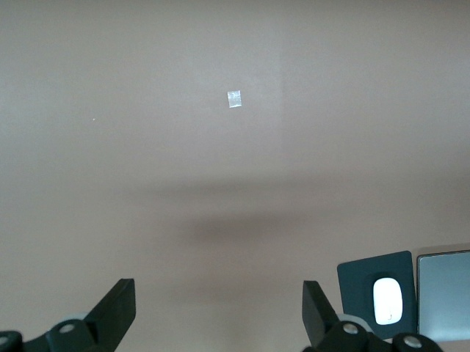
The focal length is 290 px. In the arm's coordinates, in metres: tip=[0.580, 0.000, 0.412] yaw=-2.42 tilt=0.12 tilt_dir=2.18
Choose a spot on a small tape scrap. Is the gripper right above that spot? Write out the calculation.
Small tape scrap: pixel (233, 99)
Going straight down, the gripper lands at: (234, 168)
Error right in the picture ≈ 0.001 m
Error up in the picture ≈ 0.134 m
Picture right, in the arm's axes = (cos(yaw), sin(yaw)) = (cos(-2.42), sin(-2.42)) = (-0.751, -0.661)
Picture up, in the arm's axes = (-sin(yaw), cos(yaw)) = (0.661, -0.751)
Move = error right × picture right + error up × picture up = 0.001 × (-0.751, -0.661) + 0.134 × (0.661, -0.751) = (0.088, -0.101) m
Target = tip + move = (0.580, 0.000) + (0.088, -0.101) = (0.668, -0.101) m
Length of the move = √(0.088² + (-0.101)²) = 0.134 m
Lined up (within 0.02 m)? 0.134 ≥ 0.02, so no
